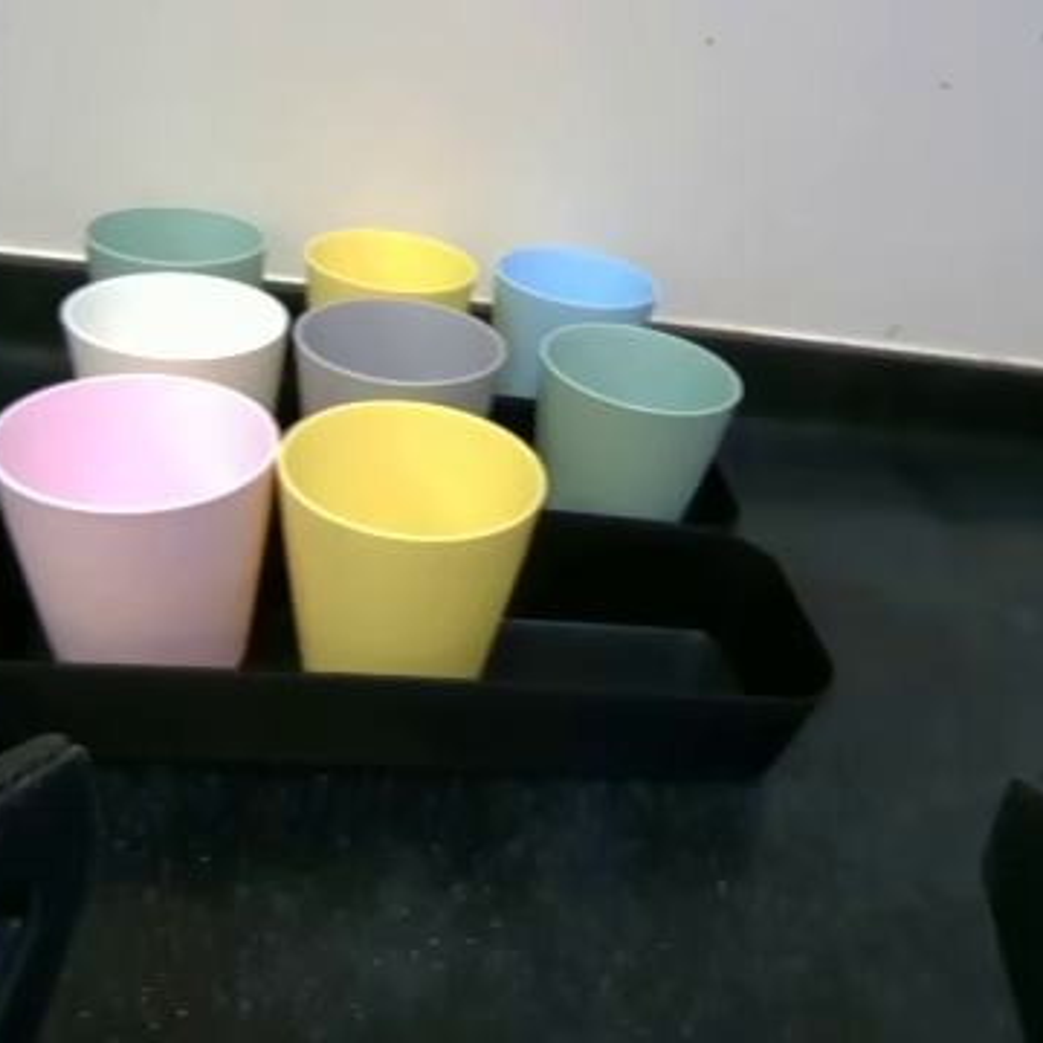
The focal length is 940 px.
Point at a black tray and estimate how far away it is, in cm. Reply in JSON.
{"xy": [682, 621], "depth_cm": 34.5}
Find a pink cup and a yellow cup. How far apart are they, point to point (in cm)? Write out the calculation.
Pink cup: at (128, 459), depth: about 28.2 cm
Yellow cup: at (412, 482), depth: about 29.6 cm
Offset in the image plane: about 8.4 cm
Depth offset = 29.6 - 28.2 = 1.4 cm
Straight-line distance = sqrt(offset in the image plane^2 + depth offset^2) = sqrt(8.4^2 + 1.4^2) = 8.5 cm
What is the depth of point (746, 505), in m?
0.43
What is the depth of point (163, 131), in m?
0.41
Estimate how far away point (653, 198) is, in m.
0.45
